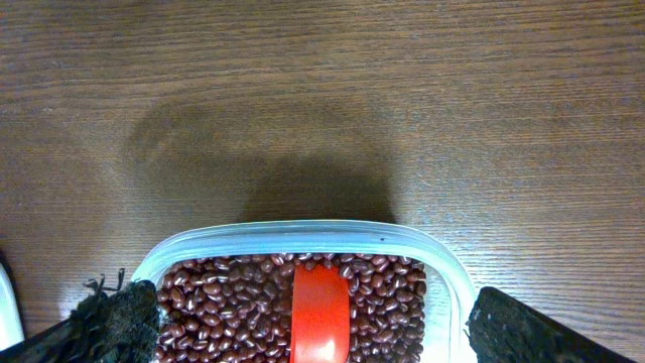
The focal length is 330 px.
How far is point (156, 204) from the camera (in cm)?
21.8
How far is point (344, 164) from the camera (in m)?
0.21
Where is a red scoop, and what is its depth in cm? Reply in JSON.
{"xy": [320, 290], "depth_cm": 16.3}
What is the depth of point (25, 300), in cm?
23.7
